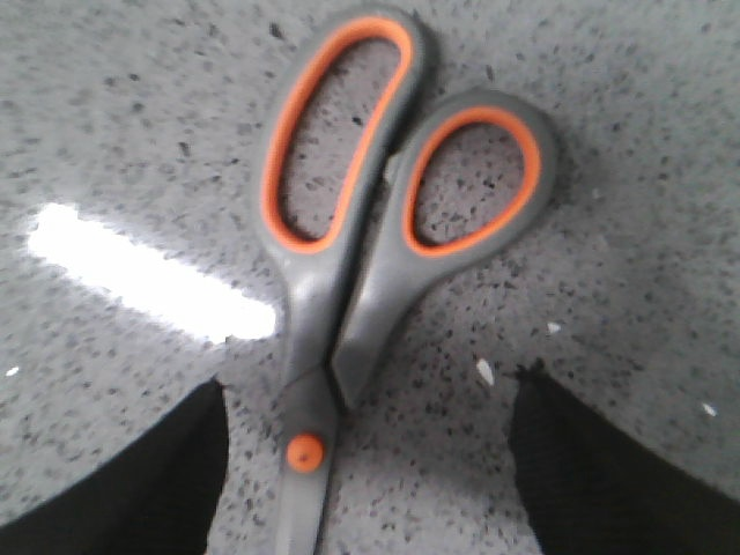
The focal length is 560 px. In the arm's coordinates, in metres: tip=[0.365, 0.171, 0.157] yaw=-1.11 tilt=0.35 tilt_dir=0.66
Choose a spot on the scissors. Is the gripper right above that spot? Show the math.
Scissors: at (345, 311)
Where the gripper would land: (387, 374)
Offset right in the picture ~ -0.011 m
Offset up in the picture ~ 0.019 m
Picture right, in the arm's axes = (cos(yaw), sin(yaw)) = (cos(-1.11), sin(-1.11)) = (0.445, -0.896)
Picture up, in the arm's axes = (-sin(yaw), cos(yaw)) = (0.896, 0.445)
Move = offset right * picture right + offset up * picture up = -0.011 * (0.445, -0.896) + 0.019 * (0.896, 0.445) = (0.012, 0.018) m
Goal = tip + move = (0.365, 0.171) + (0.012, 0.018) = (0.377, 0.189) m
Length of the move = sqrt(0.012**2 + 0.018**2) = 0.022 m
Lined up (within 0.02 m)? 0.022 >= 0.02, so no
